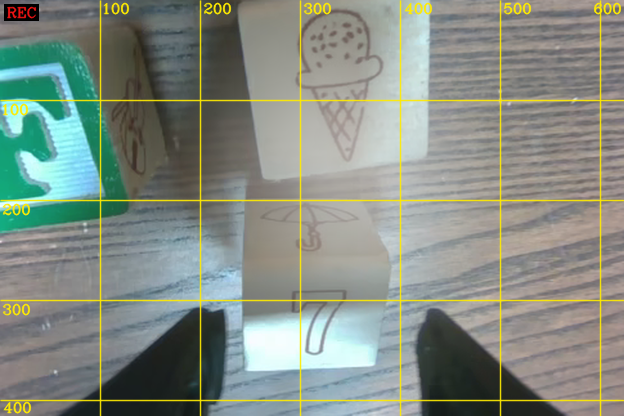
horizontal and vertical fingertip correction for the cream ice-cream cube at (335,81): Right 0.5 cm, up 5.7 cm
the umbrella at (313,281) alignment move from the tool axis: Right 0.2 cm, up 1.7 cm
